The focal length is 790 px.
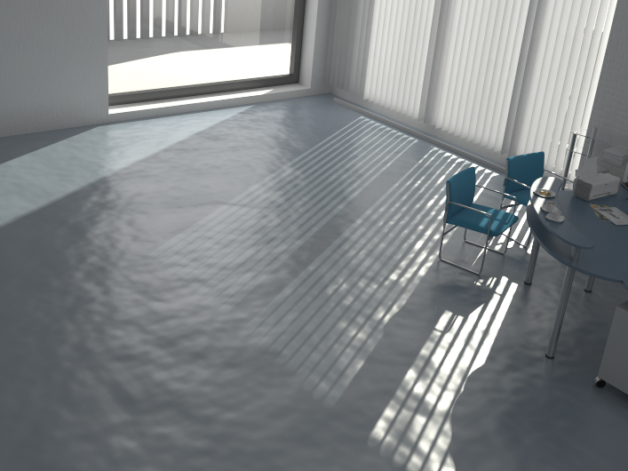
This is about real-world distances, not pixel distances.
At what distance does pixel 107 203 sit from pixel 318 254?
2.02 meters

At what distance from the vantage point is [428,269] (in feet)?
21.3

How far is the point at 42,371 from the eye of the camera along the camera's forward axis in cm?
485

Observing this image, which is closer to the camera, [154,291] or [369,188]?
[154,291]

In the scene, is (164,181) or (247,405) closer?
(247,405)

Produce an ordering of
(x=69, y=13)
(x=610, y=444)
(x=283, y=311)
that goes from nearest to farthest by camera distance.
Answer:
(x=610, y=444), (x=283, y=311), (x=69, y=13)

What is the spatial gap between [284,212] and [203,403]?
284 cm

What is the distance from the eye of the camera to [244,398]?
4.78 meters

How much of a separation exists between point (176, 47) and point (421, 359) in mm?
5873

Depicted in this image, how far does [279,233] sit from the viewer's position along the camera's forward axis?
686cm

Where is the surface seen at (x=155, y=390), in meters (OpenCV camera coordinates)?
(-0.95, 0.93, 4.78)

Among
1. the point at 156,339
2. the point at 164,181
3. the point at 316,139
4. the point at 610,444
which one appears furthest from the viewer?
the point at 316,139

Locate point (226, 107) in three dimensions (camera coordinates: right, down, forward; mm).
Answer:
(-1117, -1648, 10055)

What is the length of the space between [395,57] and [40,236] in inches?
206

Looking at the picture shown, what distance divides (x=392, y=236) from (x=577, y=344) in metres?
1.95

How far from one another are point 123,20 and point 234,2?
1529mm

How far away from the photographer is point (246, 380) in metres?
4.94

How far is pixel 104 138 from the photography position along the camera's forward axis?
862 cm

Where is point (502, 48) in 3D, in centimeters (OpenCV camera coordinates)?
(207, -206, 855)

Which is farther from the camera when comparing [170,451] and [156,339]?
[156,339]

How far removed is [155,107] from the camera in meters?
9.42

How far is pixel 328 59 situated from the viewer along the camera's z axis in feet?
35.3

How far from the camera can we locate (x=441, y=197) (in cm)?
792
